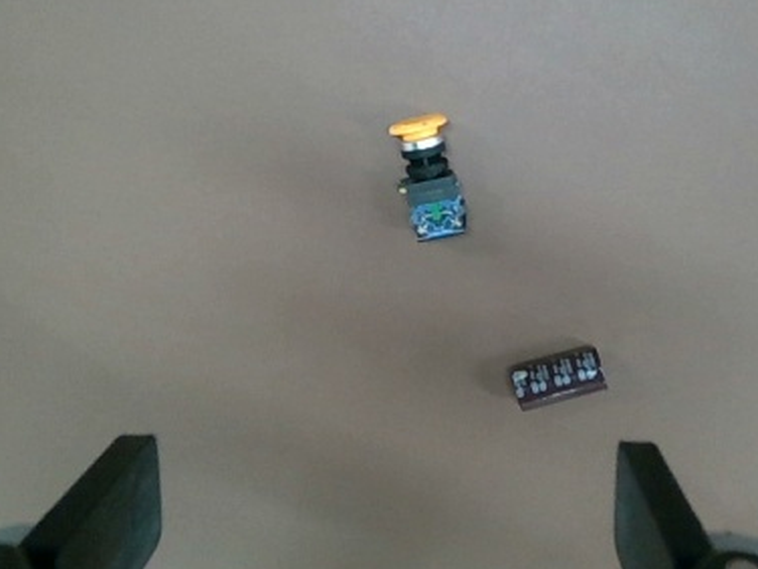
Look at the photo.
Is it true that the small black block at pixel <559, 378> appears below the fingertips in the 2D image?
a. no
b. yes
a. no

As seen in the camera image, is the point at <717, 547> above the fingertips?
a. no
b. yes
a. no

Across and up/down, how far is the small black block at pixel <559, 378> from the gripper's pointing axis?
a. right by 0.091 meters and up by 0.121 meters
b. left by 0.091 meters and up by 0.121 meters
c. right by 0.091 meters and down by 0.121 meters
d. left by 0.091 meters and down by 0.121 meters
c. right by 0.091 meters and down by 0.121 meters

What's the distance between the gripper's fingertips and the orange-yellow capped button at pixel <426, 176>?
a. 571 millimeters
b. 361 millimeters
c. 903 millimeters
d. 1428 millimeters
b. 361 millimeters

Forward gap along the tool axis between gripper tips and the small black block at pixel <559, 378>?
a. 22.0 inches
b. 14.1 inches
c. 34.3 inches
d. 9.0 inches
b. 14.1 inches

